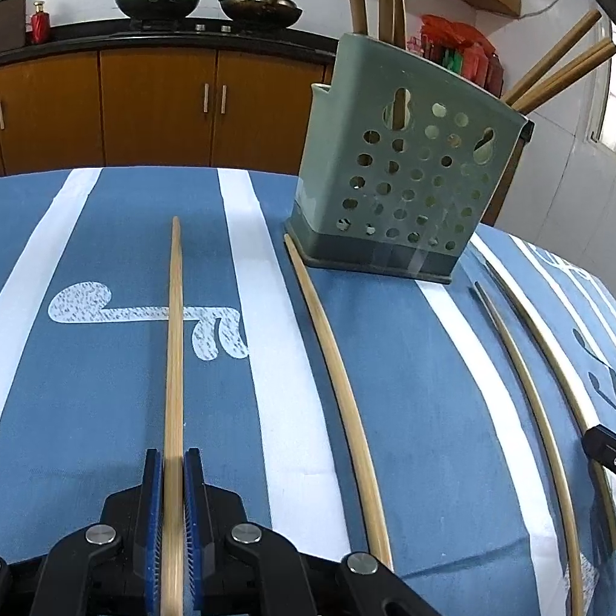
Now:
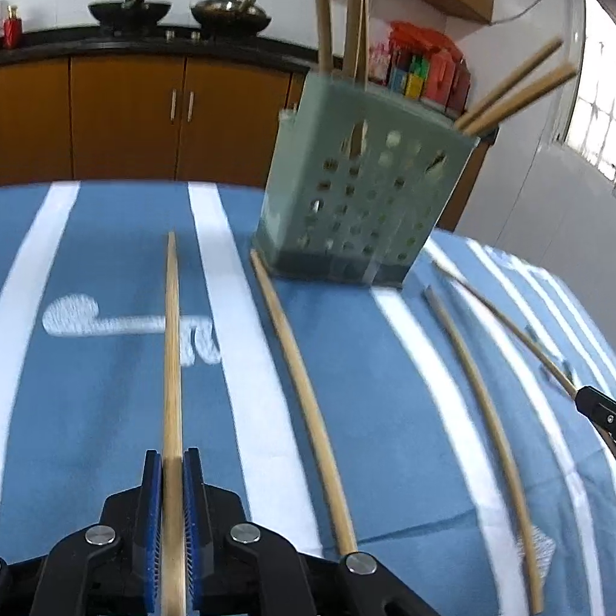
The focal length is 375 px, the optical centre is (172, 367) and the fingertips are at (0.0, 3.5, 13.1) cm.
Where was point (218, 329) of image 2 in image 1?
[246, 321]
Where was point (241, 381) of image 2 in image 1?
[271, 381]
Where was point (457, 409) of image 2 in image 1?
[510, 421]
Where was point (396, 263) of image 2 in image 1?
[443, 253]
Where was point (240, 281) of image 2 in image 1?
[272, 268]
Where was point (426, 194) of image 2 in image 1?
[475, 176]
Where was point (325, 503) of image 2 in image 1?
[363, 529]
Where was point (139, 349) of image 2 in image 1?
[151, 340]
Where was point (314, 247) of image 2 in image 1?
[355, 232]
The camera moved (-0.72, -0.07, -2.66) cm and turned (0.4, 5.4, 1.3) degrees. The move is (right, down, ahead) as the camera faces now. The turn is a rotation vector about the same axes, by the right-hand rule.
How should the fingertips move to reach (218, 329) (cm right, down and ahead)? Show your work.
Match in image 1: (246, 321)
Lens distortion: small
Corrected for the turn = (246, 321) rotated by (-0.4, -5.4, -1.3) degrees = (209, 323)
Parallax in x = 209 − 218 = -9 px, too small to triangulate
Estimated depth ≈ 20.9 cm
Right of the camera = (x − centre x) × depth ÷ focal length = (218 − 172) × 20.9 ÷ 375 = 2.6 cm
Down from the camera = (y − centre y) × depth ÷ focal length = (329 − 367) × 20.9 ÷ 375 = -2.1 cm
From the fingertips = (right, down, depth) − fingertips = (2.6, -2.1, 20.9) − (0.0, 3.5, 13.1) = (2.6, -5.6, 7.8) cm
Between the fingers? no
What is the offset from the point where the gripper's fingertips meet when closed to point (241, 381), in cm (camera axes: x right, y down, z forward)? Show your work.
Match in image 1: (271, 381)
Lens distortion: small
Corrected for the turn = (271, 381) rotated by (-0.4, -5.4, -1.3) degrees = (234, 382)
Parallax in x = 234 − 241 = -7 px, too small to triangulate
Estimated depth ≈ 18.7 cm
Right of the camera = (x − centre x) × depth ÷ focal length = (241 − 172) × 18.7 ÷ 375 = 3.4 cm
Down from the camera = (y − centre y) × depth ÷ focal length = (381 − 367) × 18.7 ÷ 375 = 0.7 cm
From the fingertips = (right, down, depth) − fingertips = (3.4, 0.7, 18.7) − (0.0, 3.5, 13.1) = (3.4, -2.8, 5.6) cm
Between the fingers? no
